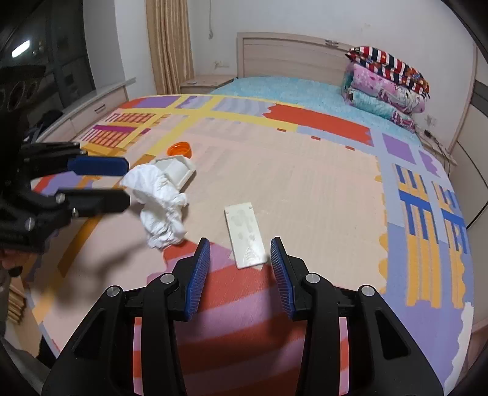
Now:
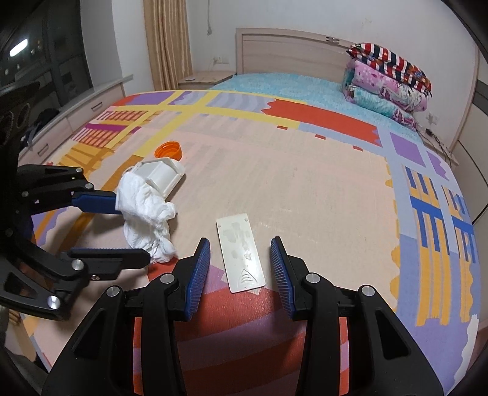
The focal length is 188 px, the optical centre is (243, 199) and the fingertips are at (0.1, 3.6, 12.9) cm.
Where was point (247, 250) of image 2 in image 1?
[251, 232]
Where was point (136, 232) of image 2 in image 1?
[153, 217]
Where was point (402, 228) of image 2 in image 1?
[389, 217]
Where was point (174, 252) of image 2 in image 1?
[186, 235]
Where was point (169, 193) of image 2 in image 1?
[182, 186]
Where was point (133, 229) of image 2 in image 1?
[150, 215]
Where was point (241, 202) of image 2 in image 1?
[245, 194]
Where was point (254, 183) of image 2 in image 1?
[257, 178]
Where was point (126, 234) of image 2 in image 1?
[143, 220]
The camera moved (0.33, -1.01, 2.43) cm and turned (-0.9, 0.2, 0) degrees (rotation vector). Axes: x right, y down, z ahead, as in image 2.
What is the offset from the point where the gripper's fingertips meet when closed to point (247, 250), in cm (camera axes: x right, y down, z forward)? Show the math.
Same point in image 1: (251, 232)
Lens distortion: small
Without the rotation = (251, 232) rotated by (0.9, -0.2, 0) degrees = (250, 229)
Parallax in y = 229 - 250 = -21 px
Pixels from centre = 229 - 199 = 30 px
Depth = (focal length * move down - pixels from centre * move ahead) / parallax = (188 * (-1.01) - 30 * 2.43) / (-21) = (-189.88 - 72.9) / (-21) = -262.78 / (-21) = 12.5 cm
Right of the camera = (x - centre x) * depth / focal length = (247 - 243) * 12.5 / 188 = 0.3 cm
Down from the camera = (y - centre y) * depth / focal length = (250 - 199) * 12.5 / 188 = 3.4 cm
From the fingertips = (right, down, depth) - fingertips = (0.3, 3.4, 12.5) - (0.1, 3.6, 12.9) = (0.2, -0.2, -0.4) cm
If I closed now, would that point be between the fingertips? yes
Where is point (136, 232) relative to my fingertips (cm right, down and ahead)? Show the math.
Same point in image 1: (153, 217)
Lens distortion: too large to triangulate
Depth ≈ 11.7 cm
Right of the camera ≈ -7.6 cm
Down from the camera ≈ 2.4 cm
From the fingertips = (right, down, depth) - fingertips = (-7.6, 2.4, 11.7) - (0.1, 3.6, 12.9) = (-7.7, -1.2, -1.2) cm
If I closed now, would that point be between the fingertips? no
